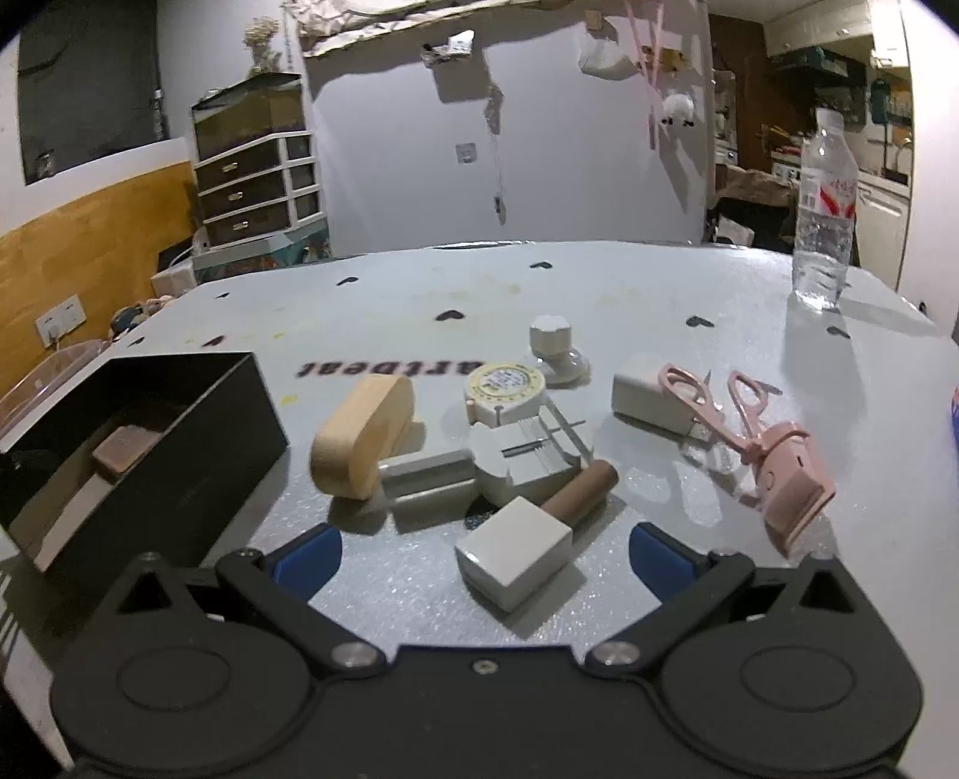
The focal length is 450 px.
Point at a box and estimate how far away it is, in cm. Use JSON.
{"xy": [114, 518], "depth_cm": 13.4}
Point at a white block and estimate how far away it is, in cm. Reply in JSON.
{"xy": [521, 545], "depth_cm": 16.7}
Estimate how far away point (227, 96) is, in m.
0.86
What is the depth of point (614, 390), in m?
0.26
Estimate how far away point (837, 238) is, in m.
0.33
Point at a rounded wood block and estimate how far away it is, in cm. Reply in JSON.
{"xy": [364, 431], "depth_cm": 21.3}
